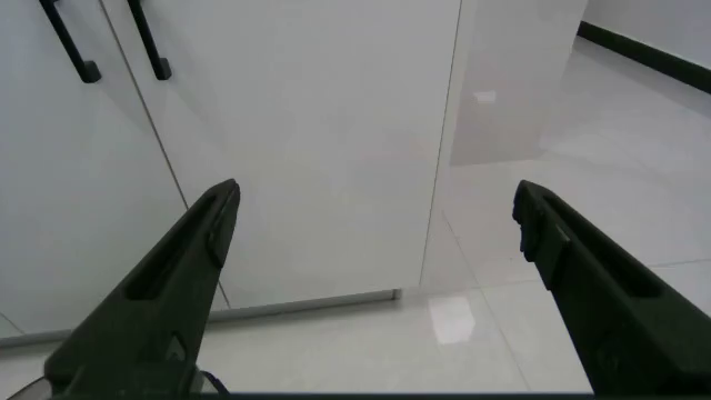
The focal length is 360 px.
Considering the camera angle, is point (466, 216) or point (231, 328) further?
point (466, 216)

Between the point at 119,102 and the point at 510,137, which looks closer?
the point at 119,102

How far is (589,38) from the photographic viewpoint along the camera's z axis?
1871mm

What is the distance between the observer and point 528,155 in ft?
4.056

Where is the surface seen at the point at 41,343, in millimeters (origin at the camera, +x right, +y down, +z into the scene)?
(-669, 299, 775)

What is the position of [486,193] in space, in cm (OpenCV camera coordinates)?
(39.8, -3.2, 106.1)

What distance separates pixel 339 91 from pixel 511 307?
615mm

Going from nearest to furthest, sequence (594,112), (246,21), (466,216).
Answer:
(246,21) < (466,216) < (594,112)

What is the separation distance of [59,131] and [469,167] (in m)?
1.033

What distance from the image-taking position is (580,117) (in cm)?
137.7

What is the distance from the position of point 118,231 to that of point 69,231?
0.070 meters

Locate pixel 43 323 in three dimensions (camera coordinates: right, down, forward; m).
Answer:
(-0.606, 0.234, 0.707)

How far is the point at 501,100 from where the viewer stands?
3.573ft

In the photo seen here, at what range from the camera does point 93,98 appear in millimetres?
429

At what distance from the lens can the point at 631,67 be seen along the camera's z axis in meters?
1.704

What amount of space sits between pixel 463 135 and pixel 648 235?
22.62 inches

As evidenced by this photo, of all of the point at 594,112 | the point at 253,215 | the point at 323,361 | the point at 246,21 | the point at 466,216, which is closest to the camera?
the point at 246,21

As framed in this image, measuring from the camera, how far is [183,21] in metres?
0.387

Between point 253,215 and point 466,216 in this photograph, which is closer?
point 253,215

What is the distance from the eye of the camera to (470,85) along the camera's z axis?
103.8 centimetres

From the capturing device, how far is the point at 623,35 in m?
1.779

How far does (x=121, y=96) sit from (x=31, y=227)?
0.290m

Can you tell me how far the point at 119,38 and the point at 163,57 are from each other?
0.151ft
